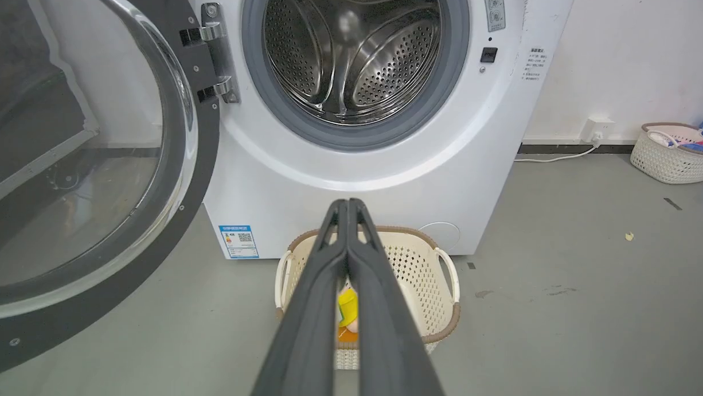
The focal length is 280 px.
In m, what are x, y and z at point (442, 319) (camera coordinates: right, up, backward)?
(0.151, -0.203, -0.466)

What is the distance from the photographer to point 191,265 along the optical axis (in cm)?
71.0

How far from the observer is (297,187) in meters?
0.545

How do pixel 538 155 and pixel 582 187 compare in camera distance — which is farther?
pixel 538 155

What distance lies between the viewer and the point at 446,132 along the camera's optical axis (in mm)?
501

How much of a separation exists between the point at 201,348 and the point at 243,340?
82mm

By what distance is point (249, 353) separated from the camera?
1.769 ft

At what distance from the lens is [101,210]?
31.1 centimetres

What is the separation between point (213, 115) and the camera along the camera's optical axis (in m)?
0.412

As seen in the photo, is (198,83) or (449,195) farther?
(449,195)

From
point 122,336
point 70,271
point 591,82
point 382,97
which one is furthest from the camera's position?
point 591,82

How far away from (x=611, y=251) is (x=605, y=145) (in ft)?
2.130

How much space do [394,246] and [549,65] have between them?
0.424m

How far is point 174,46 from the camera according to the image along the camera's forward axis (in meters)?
0.324

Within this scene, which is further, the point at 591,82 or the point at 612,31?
the point at 591,82

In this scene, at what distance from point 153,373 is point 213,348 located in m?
0.108

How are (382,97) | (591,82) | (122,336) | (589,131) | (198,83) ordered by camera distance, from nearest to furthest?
1. (198,83)
2. (382,97)
3. (122,336)
4. (591,82)
5. (589,131)

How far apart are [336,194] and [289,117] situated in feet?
0.566

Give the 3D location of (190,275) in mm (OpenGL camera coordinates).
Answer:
(-397, -190, -684)

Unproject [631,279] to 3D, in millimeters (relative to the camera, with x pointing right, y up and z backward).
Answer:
(697, -204, -664)

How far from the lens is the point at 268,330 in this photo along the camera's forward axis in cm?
57.4

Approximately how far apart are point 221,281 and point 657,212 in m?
1.326

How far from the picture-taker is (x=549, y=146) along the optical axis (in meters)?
1.115
